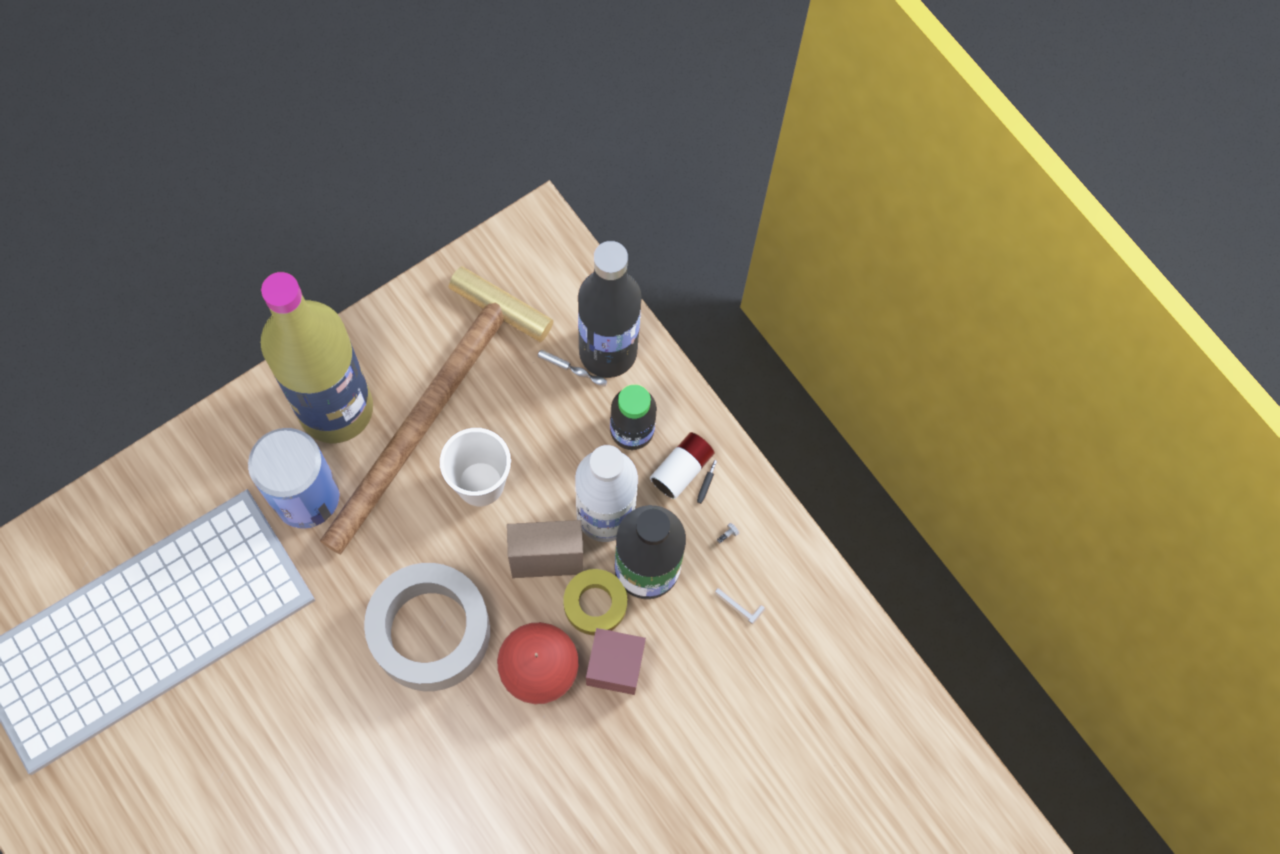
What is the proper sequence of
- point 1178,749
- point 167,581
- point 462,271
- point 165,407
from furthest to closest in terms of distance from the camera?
point 165,407 > point 1178,749 > point 462,271 > point 167,581

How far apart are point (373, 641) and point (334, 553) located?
117mm

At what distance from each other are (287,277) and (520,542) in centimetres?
33.0

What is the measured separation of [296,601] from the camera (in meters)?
1.536

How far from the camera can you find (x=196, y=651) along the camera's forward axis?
1.515 metres

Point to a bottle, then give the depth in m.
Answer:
(609, 314), 1.486 m

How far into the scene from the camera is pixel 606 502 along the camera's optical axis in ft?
4.769

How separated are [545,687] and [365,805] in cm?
20.3

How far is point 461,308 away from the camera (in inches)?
64.95

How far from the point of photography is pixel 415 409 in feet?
5.215

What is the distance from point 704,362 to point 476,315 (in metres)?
0.960

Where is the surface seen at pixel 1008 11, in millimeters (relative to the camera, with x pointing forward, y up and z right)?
(2788, 720, 639)

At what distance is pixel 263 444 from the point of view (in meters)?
1.471

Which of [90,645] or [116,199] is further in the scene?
[116,199]

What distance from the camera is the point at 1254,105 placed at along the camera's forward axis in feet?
9.003

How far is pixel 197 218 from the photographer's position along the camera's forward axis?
2.622 meters

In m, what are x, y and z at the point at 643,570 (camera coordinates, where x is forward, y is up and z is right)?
(1.452, -0.129, 0.003)

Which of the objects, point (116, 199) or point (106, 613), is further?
point (116, 199)
